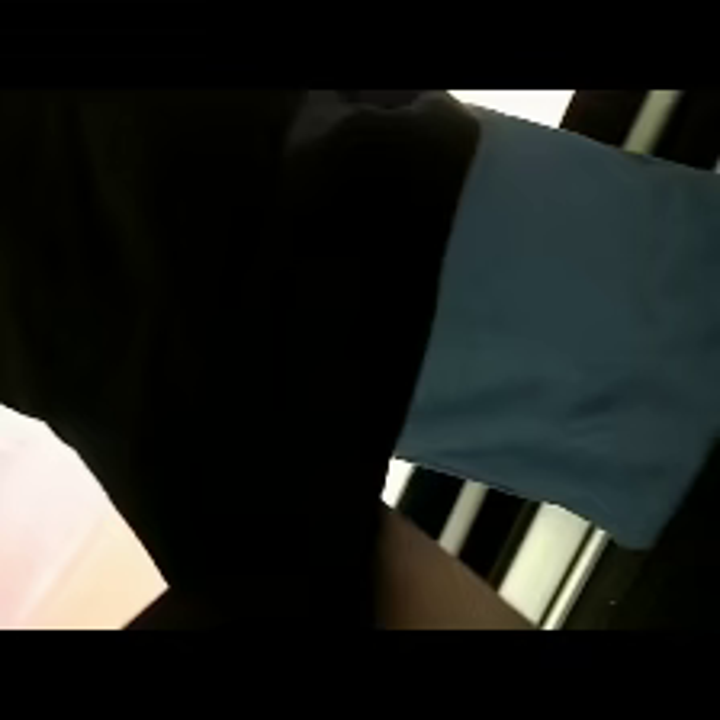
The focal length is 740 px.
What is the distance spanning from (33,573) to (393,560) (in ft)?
1.329

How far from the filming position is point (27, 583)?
0.471m

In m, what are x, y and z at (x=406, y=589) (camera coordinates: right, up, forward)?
(0.014, -0.029, 0.112)

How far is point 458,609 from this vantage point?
0.344ft

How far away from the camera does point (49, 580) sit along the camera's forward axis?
46.9cm

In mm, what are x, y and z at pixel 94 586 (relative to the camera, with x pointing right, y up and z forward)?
(-139, -119, 469)

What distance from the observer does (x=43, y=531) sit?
46.1 centimetres

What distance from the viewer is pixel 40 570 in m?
0.468

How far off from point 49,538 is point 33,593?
4.1 centimetres

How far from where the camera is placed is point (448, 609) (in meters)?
0.105

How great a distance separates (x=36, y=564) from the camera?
1.533 feet

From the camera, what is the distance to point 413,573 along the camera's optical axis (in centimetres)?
11.6

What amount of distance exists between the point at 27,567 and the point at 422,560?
409 millimetres

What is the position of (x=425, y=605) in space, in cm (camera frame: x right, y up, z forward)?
(1.6, -3.0, 10.6)

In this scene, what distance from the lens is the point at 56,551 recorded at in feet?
1.519
